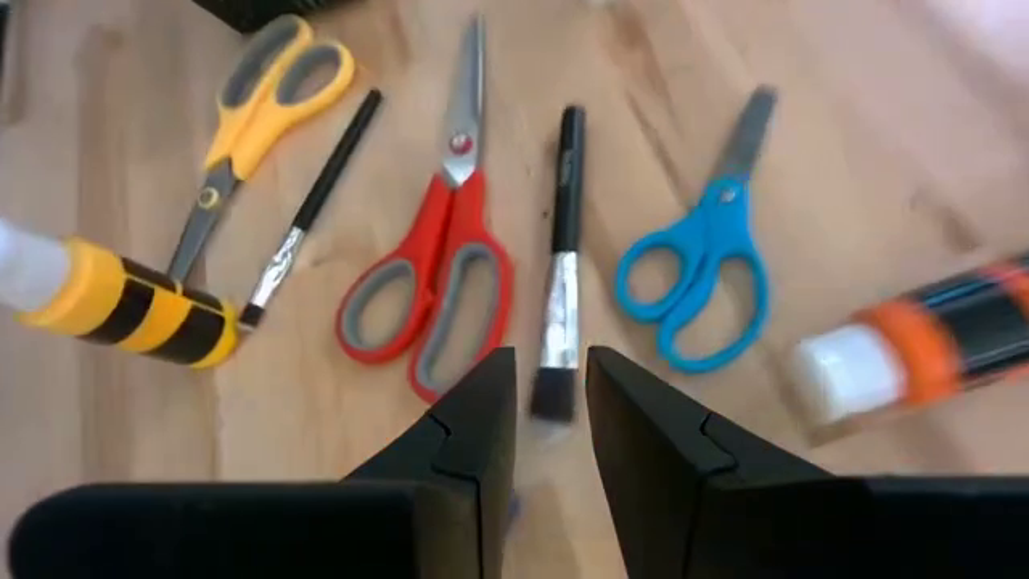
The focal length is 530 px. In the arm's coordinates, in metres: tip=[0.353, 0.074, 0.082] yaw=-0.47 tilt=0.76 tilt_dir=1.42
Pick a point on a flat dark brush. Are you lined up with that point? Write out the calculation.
Flat dark brush: pixel (561, 274)
Spot straight below the gripper: (612, 420)
Offset right in the image ~ -0.016 m
Offset up in the image ~ 0.056 m
Image right, in the arm's axes = (cos(yaw), sin(yaw)) = (cos(-0.47), sin(-0.47)) = (0.892, -0.453)
Image up, in the arm's axes = (-sin(yaw), cos(yaw)) = (0.453, 0.892)
Move = offset right * image right + offset up * image up = -0.016 * (0.892, -0.453) + 0.056 * (0.453, 0.892) = (0.011, 0.057) m
New position = tip + move = (0.353, 0.074) + (0.011, 0.057) = (0.364, 0.131) m
Distance to move = sqrt(0.011**2 + 0.057**2) = 0.058 m
Lined up (within 0.02 m)? 0.058 >= 0.02, so no
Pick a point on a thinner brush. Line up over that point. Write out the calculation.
Thinner brush: pixel (314, 200)
Spot straight below the gripper: (612, 420)
Offset right in the image ~ -0.135 m
Offset up in the image ~ 0.105 m
Image right, in the arm's axes = (cos(yaw), sin(yaw)) = (cos(-0.47), sin(-0.47)) = (0.892, -0.453)
Image up, in the arm's axes = (-sin(yaw), cos(yaw)) = (0.453, 0.892)
Move = offset right * image right + offset up * image up = -0.135 * (0.892, -0.453) + 0.105 * (0.453, 0.892) = (-0.073, 0.155) m
New position = tip + move = (0.353, 0.074) + (-0.073, 0.155) = (0.280, 0.229) m
Distance to move = sqrt((-0.073)**2 + 0.155**2) = 0.171 m
Lined up to begin with (within 0.02 m)? 0.171 >= 0.02, so no
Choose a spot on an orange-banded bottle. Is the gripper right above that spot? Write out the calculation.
Orange-banded bottle: pixel (917, 340)
Spot straight below the gripper: (612, 420)
Offset right in the image ~ 0.093 m
Offset up in the image ~ 0.017 m
Image right, in the arm's axes = (cos(yaw), sin(yaw)) = (cos(-0.47), sin(-0.47)) = (0.892, -0.453)
Image up, in the arm's axes = (-sin(yaw), cos(yaw)) = (0.453, 0.892)
Move = offset right * image right + offset up * image up = 0.093 * (0.892, -0.453) + 0.017 * (0.453, 0.892) = (0.091, -0.027) m
New position = tip + move = (0.353, 0.074) + (0.091, -0.027) = (0.444, 0.047) m
Distance to move = sqrt(0.091**2 + (-0.027)**2) = 0.095 m
Lined up (within 0.02 m)? 0.095 >= 0.02, so no
